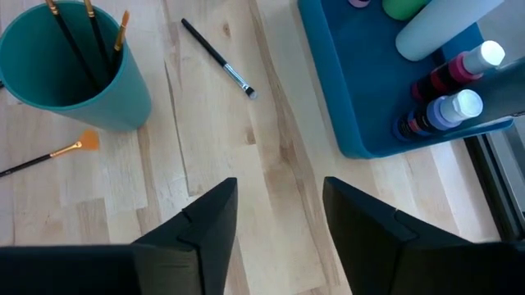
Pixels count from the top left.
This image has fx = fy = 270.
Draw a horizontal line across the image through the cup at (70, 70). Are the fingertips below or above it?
Below.
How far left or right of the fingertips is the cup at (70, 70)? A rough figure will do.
Left: 0.19 m.
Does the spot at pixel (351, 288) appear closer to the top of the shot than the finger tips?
No.
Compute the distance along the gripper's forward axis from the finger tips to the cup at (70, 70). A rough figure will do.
~0.16 m.
